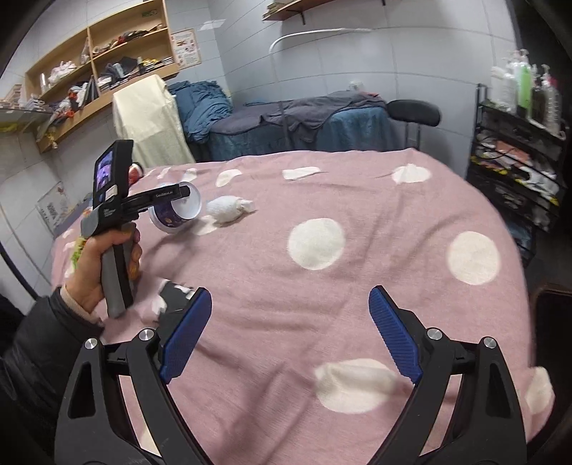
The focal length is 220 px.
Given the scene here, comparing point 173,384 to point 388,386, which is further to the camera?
point 173,384

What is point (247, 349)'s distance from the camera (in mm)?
157

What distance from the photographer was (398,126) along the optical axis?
3.450ft

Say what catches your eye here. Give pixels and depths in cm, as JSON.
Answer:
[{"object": "cup", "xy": [175, 211], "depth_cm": 28.3}]

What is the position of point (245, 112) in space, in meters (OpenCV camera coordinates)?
(-0.361, -0.962, 1.581)

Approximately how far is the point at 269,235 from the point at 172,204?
14.6 centimetres

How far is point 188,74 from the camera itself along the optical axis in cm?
205.0

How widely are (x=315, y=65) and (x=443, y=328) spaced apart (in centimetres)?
175.6

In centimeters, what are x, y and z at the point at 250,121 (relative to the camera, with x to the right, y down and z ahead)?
(-23.7, -65.5, 118.4)

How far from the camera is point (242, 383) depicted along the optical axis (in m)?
0.137

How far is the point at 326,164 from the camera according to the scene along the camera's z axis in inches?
15.70

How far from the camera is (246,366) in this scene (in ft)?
0.477

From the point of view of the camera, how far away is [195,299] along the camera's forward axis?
96mm

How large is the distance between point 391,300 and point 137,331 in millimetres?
266

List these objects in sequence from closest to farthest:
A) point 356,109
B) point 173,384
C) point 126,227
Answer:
point 173,384 → point 126,227 → point 356,109

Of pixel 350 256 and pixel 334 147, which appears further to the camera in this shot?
pixel 334 147

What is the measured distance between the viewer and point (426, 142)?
1022 millimetres

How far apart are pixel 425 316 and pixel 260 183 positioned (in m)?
0.346
